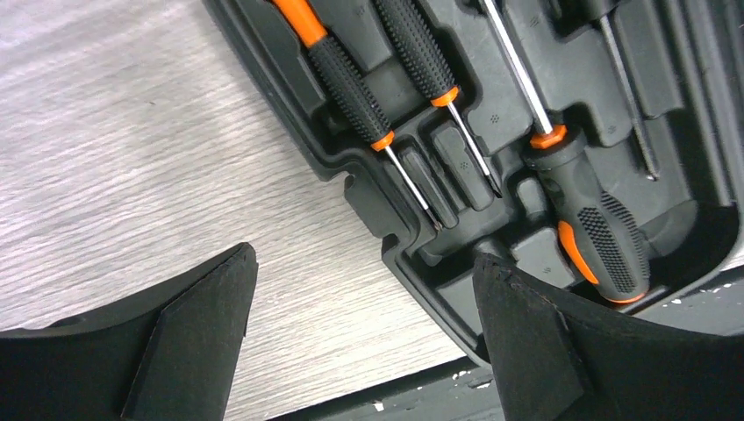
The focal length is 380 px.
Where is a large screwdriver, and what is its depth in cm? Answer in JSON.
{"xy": [352, 96], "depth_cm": 14.0}
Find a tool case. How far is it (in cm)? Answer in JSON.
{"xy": [680, 44], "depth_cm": 13.9}
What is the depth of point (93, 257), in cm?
18.6
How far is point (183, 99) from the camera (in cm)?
16.1
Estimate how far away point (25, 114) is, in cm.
15.8
